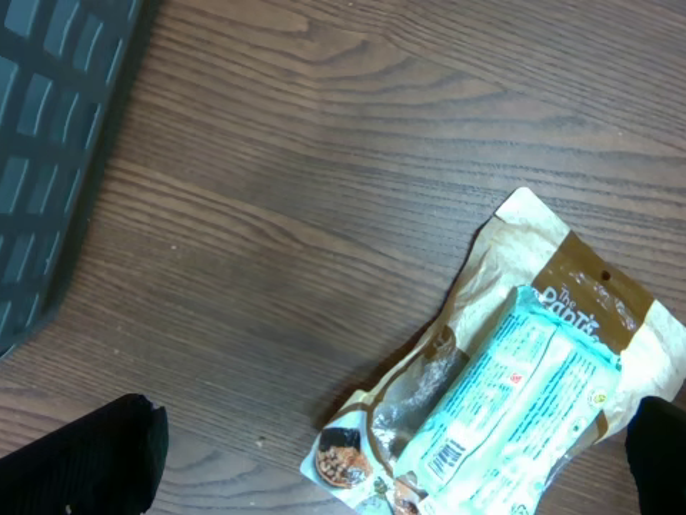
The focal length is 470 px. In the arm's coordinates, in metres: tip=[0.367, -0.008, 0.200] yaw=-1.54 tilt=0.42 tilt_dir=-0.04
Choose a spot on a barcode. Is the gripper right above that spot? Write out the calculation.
Barcode: at (446, 458)
Where the gripper would land: (369, 298)
Error right in the picture ≈ 0.042 m
Error up in the picture ≈ -0.082 m
Picture right, in the arm's axes = (cos(yaw), sin(yaw)) = (cos(-1.54), sin(-1.54)) = (0.031, -1.000)
Picture up, in the arm's axes = (-sin(yaw), cos(yaw)) = (1.000, 0.031)
Move = error right × picture right + error up × picture up = 0.042 × (0.031, -1.000) + (-0.082) × (1.000, 0.031) = (-0.081, -0.045) m
New position = tip + move = (0.367, -0.008) + (-0.081, -0.045) = (0.286, -0.053) m
Distance to move = √((-0.081)² + (-0.045)²) = 0.093 m
Lined up (within 0.02 m)? 0.093 ≥ 0.02, so no
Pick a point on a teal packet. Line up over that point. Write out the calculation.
Teal packet: at (516, 409)
Where the gripper would land: (369, 298)
Error right in the picture ≈ 0.080 m
Error up in the picture ≈ -0.055 m
Picture right, in the arm's axes = (cos(yaw), sin(yaw)) = (cos(-1.54), sin(-1.54)) = (0.031, -1.000)
Picture up, in the arm's axes = (-sin(yaw), cos(yaw)) = (1.000, 0.031)
Move = error right × picture right + error up × picture up = 0.080 × (0.031, -1.000) + (-0.055) × (1.000, 0.031) = (-0.053, -0.082) m
New position = tip + move = (0.367, -0.008) + (-0.053, -0.082) = (0.314, -0.090) m
Distance to move = √((-0.053)² + (-0.082)²) = 0.098 m
Already lined up (within 0.02 m)? 0.098 ≥ 0.02, so no
